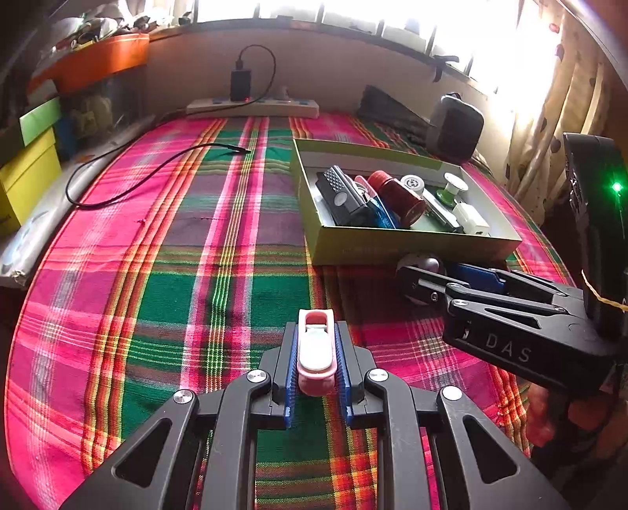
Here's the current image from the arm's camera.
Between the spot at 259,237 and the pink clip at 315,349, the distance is 10.7 centimetres.
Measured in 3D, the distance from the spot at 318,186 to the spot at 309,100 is 35.0 centimetres.
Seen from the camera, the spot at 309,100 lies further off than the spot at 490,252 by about 22.8 centimetres.
